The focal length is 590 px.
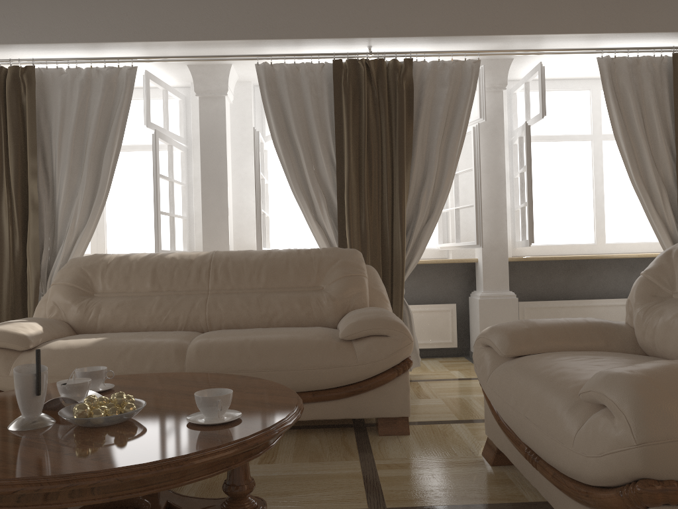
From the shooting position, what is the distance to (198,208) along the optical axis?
4.79m

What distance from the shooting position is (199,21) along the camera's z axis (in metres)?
3.90

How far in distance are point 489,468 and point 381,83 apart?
8.86ft

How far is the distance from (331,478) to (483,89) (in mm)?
3143

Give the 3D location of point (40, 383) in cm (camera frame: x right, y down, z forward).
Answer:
(-81, 35, 159)

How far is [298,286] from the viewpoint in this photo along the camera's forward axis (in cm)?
331

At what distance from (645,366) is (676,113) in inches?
135

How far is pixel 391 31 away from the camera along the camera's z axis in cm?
393

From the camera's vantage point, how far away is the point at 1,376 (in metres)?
2.64

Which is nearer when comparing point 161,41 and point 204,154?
point 161,41

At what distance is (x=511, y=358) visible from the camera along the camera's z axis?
86.1 inches

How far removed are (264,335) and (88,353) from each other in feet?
2.63

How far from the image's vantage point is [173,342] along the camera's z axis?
2748mm

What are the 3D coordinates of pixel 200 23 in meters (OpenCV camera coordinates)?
(-0.92, -1.53, 3.90)

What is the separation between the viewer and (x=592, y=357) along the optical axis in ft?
6.29

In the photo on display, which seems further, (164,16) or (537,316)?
(537,316)

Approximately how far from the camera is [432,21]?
12.9 ft

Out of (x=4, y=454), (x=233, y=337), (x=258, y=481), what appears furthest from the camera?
(x=233, y=337)

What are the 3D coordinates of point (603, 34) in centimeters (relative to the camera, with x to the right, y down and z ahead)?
(180, -149, 400)

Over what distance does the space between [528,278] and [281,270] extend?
2.43 m

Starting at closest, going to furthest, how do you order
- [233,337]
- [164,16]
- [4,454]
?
[4,454] < [233,337] < [164,16]

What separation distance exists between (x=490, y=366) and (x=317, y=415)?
0.90 m

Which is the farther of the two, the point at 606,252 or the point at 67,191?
the point at 606,252
